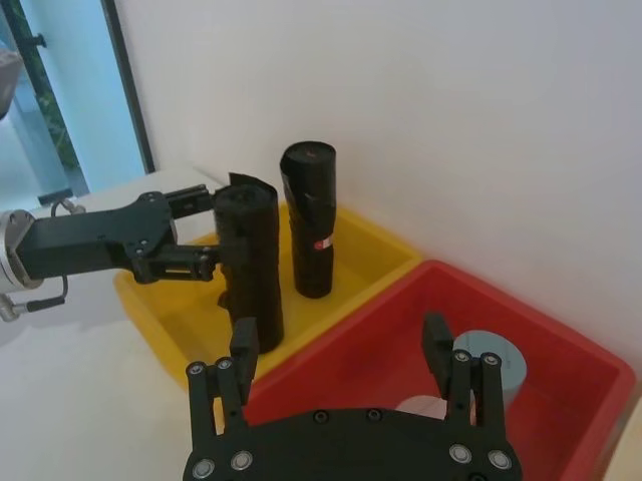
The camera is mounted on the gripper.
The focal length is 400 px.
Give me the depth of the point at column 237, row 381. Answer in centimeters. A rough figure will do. 14 centimeters
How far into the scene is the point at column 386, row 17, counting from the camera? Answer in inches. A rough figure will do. 13 inches
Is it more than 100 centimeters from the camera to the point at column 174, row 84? no
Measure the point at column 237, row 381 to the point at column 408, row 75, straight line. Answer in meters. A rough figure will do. 0.29 meters
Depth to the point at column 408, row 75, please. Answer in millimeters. 335 millimeters
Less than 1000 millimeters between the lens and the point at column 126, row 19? yes
